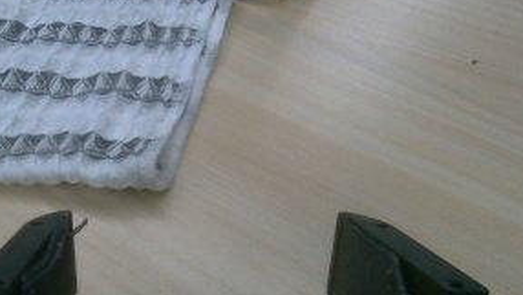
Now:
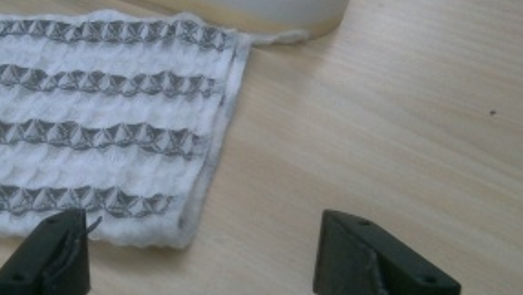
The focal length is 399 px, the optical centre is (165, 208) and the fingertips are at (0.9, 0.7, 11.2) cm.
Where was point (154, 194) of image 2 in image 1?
[133, 138]
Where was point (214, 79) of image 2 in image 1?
[196, 29]
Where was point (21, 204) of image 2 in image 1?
out of view
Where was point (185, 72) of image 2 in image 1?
[167, 23]
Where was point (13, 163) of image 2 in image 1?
out of view
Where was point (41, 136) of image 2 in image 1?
[19, 85]
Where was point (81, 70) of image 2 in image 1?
[61, 22]
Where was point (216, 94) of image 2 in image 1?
[198, 43]
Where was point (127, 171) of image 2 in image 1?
[106, 116]
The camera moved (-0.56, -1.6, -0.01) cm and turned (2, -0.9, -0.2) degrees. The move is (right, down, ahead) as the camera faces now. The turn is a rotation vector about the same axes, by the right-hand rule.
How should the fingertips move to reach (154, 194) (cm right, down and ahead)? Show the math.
In image 1: (133, 138)
Lens distortion: small
With the camera's turn undone = (133, 138) rotated by (-2, 0.9, 0.2) degrees = (140, 152)
Parallax in y = 152 - 194 = -42 px
Pixels from centre = 152 - 208 = -56 px
Depth = (focal length * move down - pixels from centre * move ahead) / parallax = (399 * (-1.6) - (-56) * (-0.01)) / (-42) = (-638.4 - 0.56) / (-42) = -638.96 / (-42) = 15.2 cm
Right of the camera = (x - centre x) * depth / focal length = (154 - 165) * 15.2 / 399 = -0.4 cm
Down from the camera = (y - centre y) * depth / focal length = (194 - 208) * 15.2 / 399 = -0.5 cm
From the fingertips = (right, down, depth) - fingertips = (-0.4, -0.5, 15.2) - (0.9, 0.7, 11.2) = (-1.3, -1.2, 4.0) cm
Is that point where the fingertips would close? no
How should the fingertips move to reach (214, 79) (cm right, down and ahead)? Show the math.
In image 1: (196, 29)
Lens distortion: small
With the camera's turn undone = (196, 29) rotated by (-2, 0.9, 0.2) degrees = (202, 45)
Parallax in y = 45 - 79 = -34 px
Pixels from centre = 45 - 208 = -163 px
Depth = (focal length * move down - pixels from centre * move ahead) / parallax = (399 * (-1.6) - (-163) * (-0.01)) / (-34) = (-638.4 - 1.63) / (-34) = -640.03 / (-34) = 18.8 cm
Right of the camera = (x - centre x) * depth / focal length = (214 - 165) * 18.8 / 399 = 2.3 cm
Down from the camera = (y - centre y) * depth / focal length = (79 - 208) * 18.8 / 399 = -6.1 cm
From the fingertips = (right, down, depth) - fingertips = (2.3, -6.1, 18.8) - (0.9, 0.7, 11.2) = (1.4, -6.8, 7.6) cm
Is that point where the fingertips would close? no
